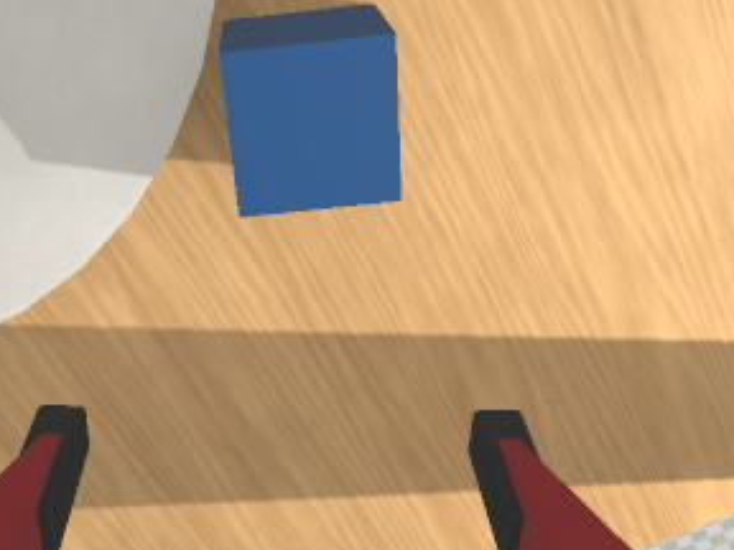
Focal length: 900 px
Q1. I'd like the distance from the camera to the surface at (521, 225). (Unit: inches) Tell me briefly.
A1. That's 11.6 inches.

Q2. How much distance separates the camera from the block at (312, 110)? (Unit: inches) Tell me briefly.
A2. Roughly 8.9 inches.

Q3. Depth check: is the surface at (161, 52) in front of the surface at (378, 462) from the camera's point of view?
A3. yes

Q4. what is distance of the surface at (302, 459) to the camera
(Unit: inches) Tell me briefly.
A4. Approximately 12.7 inches.

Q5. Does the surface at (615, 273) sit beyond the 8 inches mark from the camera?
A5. yes

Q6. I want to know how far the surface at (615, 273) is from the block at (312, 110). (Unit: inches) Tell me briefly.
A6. Around 5.1 inches.

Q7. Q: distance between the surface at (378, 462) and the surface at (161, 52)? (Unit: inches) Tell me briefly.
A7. I get 6.5 inches.

